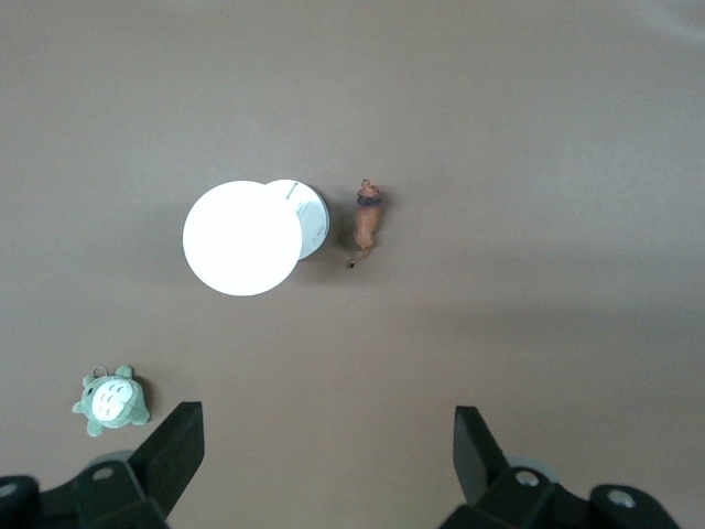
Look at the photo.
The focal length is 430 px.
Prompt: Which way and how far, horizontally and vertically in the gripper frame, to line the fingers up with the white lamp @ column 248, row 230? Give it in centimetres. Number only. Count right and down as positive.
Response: [-9.8, -7.7]

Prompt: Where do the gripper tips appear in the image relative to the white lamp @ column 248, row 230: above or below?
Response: below

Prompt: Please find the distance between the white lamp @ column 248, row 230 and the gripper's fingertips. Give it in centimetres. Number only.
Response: 29.7

